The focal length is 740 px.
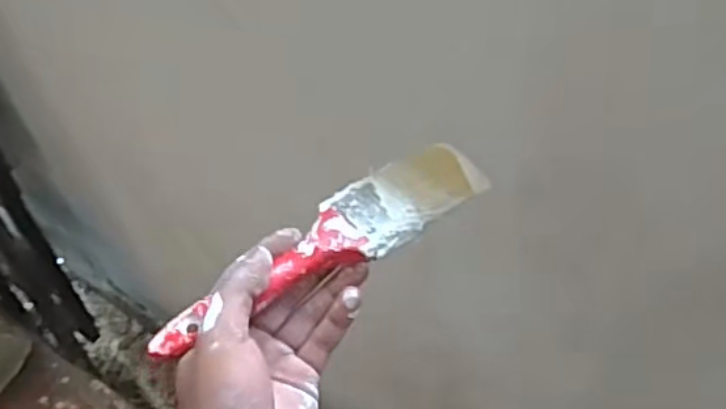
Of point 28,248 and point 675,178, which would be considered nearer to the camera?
point 675,178

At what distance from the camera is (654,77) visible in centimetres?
54.4

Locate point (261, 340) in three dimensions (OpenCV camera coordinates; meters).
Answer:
(-0.058, 0.078, 0.421)

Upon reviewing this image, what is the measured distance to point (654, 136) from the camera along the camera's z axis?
55.7 centimetres

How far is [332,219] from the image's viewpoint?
0.43 metres

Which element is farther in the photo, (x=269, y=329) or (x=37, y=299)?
(x=37, y=299)

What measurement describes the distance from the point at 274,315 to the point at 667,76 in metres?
0.33

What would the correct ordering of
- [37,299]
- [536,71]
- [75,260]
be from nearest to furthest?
[536,71] < [37,299] < [75,260]

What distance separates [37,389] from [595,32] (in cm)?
149.7

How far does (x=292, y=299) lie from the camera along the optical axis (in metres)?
0.43

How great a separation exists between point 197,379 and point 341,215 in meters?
0.13

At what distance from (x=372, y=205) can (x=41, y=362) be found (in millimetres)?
1479

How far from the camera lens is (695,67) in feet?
1.71

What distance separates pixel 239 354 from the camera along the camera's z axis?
36.2 centimetres

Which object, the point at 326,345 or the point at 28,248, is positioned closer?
the point at 326,345

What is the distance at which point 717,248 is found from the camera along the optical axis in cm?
54.1

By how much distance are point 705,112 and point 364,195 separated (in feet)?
0.87

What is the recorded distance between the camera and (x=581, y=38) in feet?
1.89

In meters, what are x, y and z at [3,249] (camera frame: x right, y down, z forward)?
(-0.662, 0.083, 1.354)

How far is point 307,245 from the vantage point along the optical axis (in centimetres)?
41.9

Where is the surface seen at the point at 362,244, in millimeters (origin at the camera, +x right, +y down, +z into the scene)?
(0, 23, 415)

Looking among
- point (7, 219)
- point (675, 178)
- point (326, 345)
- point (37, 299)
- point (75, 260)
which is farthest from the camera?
point (75, 260)
